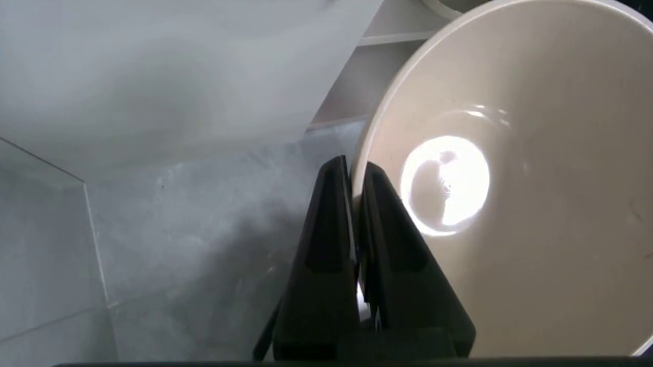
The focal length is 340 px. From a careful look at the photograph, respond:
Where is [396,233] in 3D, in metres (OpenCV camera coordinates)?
(0.018, 0.013, 0.085)

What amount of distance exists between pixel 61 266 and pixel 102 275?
15.9cm

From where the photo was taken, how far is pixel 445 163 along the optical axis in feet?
0.553

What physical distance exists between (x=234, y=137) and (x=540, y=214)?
0.498 metres

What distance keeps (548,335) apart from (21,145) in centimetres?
51.3

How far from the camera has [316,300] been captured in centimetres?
7.0

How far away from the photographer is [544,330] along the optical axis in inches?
5.72

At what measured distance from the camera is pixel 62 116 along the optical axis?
34.4cm

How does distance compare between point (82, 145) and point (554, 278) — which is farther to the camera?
point (82, 145)

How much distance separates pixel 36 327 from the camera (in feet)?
1.336

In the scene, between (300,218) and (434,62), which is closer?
(434,62)

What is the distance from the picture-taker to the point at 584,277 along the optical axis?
152 millimetres

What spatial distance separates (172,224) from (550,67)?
27.96 inches

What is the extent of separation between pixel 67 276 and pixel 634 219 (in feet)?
2.199

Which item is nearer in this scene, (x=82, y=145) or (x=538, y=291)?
(x=538, y=291)

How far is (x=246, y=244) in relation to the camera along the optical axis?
2.420ft

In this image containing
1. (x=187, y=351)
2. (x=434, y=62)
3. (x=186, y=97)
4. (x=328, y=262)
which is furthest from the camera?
(x=187, y=351)

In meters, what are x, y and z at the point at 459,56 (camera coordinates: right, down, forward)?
(0.053, -0.050, 0.133)

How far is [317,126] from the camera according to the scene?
2.329ft

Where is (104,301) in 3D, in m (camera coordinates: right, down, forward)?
(-0.427, 0.226, 0.634)

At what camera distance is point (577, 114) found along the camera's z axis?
15.5 cm

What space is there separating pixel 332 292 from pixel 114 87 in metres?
0.342

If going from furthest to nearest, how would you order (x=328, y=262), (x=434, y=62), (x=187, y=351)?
(x=187, y=351) > (x=434, y=62) > (x=328, y=262)
